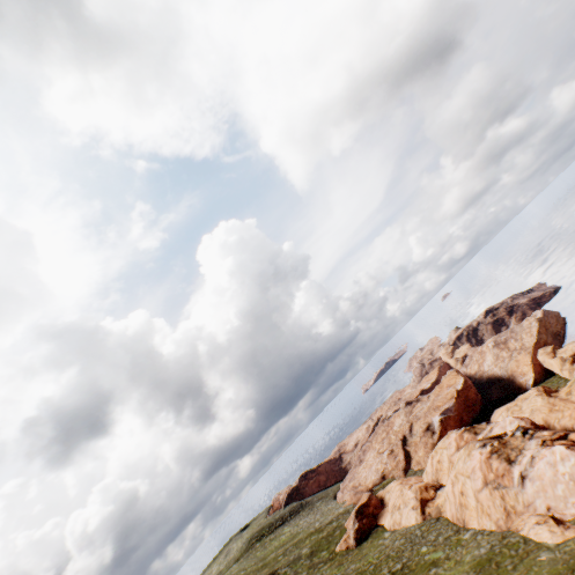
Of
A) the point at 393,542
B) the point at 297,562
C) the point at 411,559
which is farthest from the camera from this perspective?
the point at 297,562

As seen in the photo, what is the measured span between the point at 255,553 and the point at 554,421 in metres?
60.3

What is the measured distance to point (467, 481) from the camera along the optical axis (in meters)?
36.1

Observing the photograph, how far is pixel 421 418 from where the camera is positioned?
7742cm

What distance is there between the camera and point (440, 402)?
258 ft

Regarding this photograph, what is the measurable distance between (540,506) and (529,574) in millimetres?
7592

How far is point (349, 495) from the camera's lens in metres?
71.8

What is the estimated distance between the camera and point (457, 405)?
71.0 meters

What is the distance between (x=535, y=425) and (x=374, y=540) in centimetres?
2500

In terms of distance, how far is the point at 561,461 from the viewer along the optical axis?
28.8m

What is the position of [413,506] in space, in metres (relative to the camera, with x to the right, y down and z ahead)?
(15.90, 27.59, 45.37)

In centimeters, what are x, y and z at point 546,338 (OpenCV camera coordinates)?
(5558, 1118, 7800)

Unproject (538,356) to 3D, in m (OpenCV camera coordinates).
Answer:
(49.98, 14.05, 72.31)

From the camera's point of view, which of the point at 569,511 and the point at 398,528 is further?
the point at 398,528

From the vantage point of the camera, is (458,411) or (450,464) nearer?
(450,464)

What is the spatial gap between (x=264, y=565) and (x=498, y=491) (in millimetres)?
45586

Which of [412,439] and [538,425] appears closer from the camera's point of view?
[538,425]

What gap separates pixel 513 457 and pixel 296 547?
140ft

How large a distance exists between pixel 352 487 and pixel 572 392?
46071 millimetres

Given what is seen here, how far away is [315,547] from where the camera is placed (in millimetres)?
54850

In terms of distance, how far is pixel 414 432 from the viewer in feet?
248

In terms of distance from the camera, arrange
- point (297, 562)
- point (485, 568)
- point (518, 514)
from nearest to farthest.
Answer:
point (485, 568) < point (518, 514) < point (297, 562)

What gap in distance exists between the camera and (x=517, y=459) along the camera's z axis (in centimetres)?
3283
